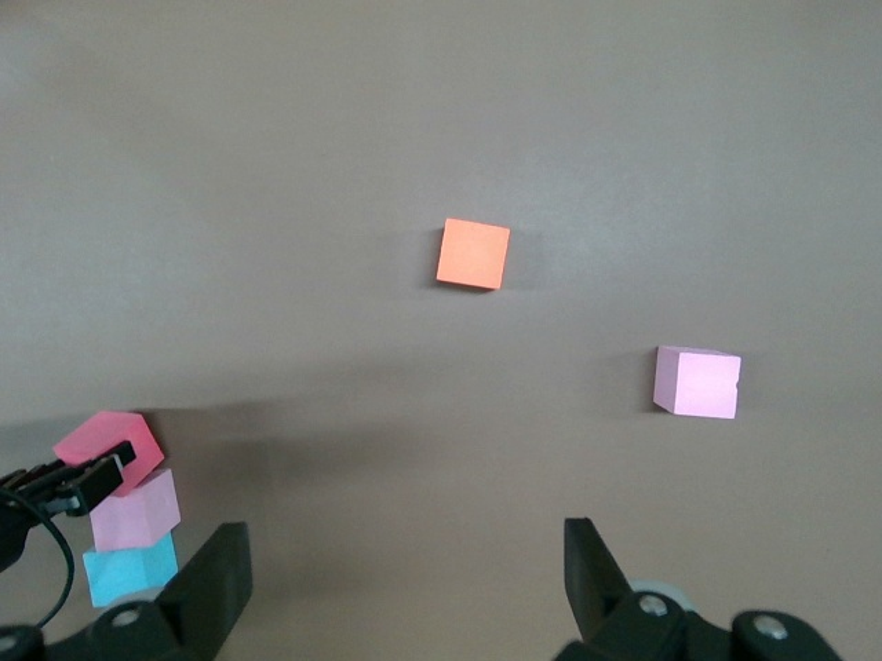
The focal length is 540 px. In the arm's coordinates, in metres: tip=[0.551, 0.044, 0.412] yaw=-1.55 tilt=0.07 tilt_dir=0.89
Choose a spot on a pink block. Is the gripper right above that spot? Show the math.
Pink block: pixel (696, 379)
Where the gripper would land: (450, 359)
Error right in the image ≈ 0.240 m
Error up in the image ≈ -0.015 m
Image right, in the arm's axes = (cos(yaw), sin(yaw)) = (cos(-1.55), sin(-1.55)) = (0.021, -1.000)
Image up, in the arm's axes = (-sin(yaw), cos(yaw)) = (1.000, 0.021)
Move = error right × image right + error up × image up = 0.240 × (0.021, -1.000) + (-0.015) × (1.000, 0.021) = (-0.010, -0.240) m
Target = tip + move = (0.551, 0.044) + (-0.010, -0.240) = (0.541, -0.196) m
Distance to move = √((-0.010)² + (-0.240)²) = 0.240 m
Lined up (within 0.02 m)? 0.240 ≥ 0.02, so no
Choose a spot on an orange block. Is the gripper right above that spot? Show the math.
Orange block: pixel (473, 247)
Where the gripper would land: (450, 359)
Error right in the image ≈ 0.025 m
Error up in the image ≈ 0.115 m
Image right, in the arm's axes = (cos(yaw), sin(yaw)) = (cos(-1.55), sin(-1.55)) = (0.021, -1.000)
Image up, in the arm's axes = (-sin(yaw), cos(yaw)) = (1.000, 0.021)
Move = error right × image right + error up × image up = 0.025 × (0.021, -1.000) + 0.115 × (1.000, 0.021) = (0.116, -0.023) m
Target = tip + move = (0.551, 0.044) + (0.116, -0.023) = (0.667, 0.021) m
Distance to move = √(0.116² + (-0.023)²) = 0.118 m
Lined up (within 0.02 m)? 0.118 ≥ 0.02, so no
